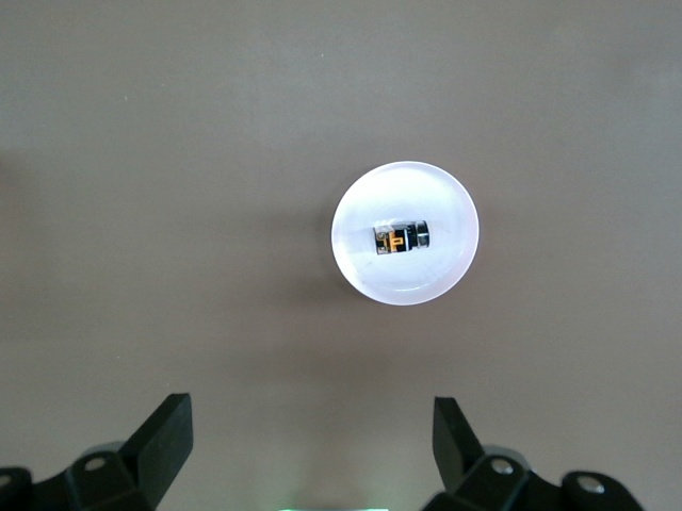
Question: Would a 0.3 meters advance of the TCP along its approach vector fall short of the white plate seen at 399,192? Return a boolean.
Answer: True

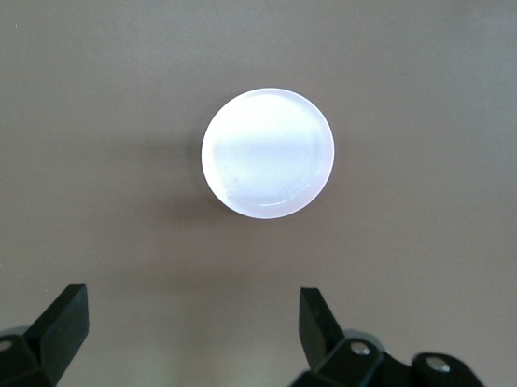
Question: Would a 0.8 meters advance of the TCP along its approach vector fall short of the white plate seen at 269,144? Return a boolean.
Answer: False

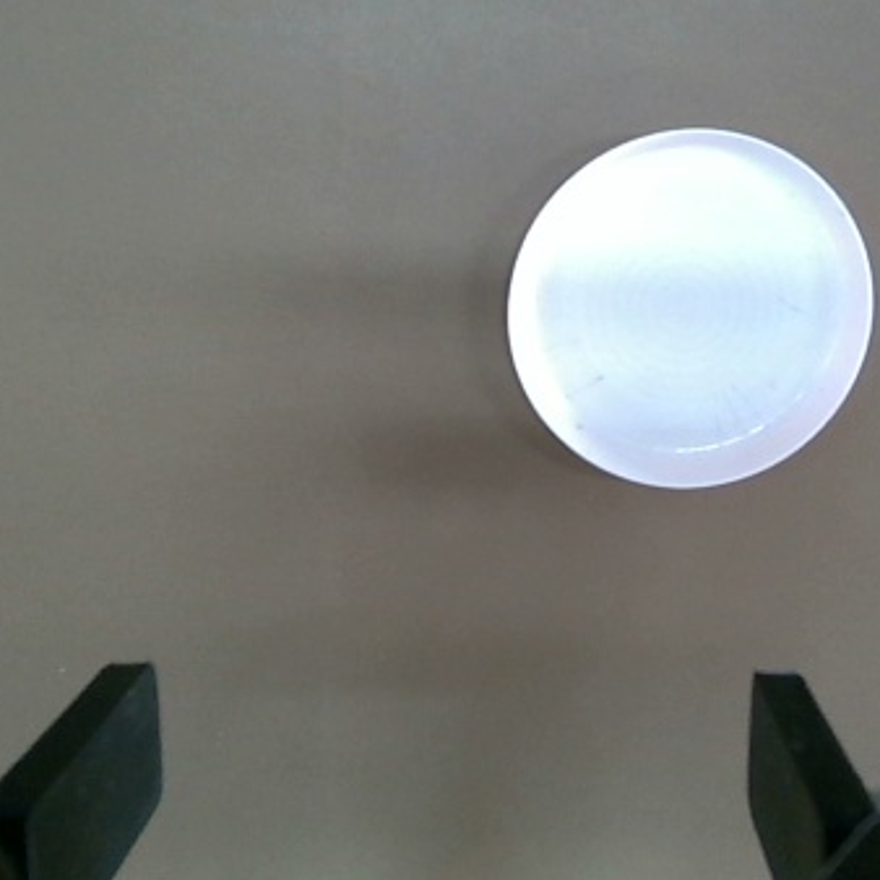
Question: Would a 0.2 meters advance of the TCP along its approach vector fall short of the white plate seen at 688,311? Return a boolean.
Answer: True

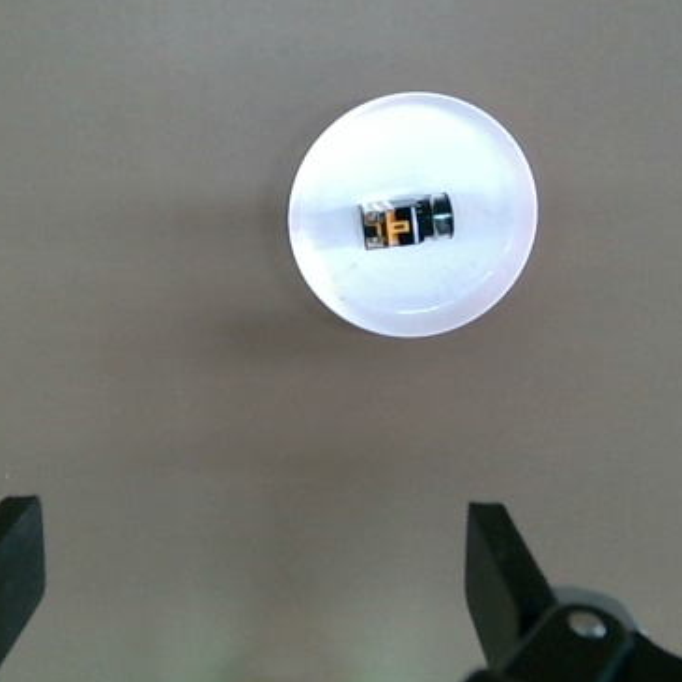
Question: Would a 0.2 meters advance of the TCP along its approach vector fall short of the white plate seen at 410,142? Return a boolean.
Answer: True

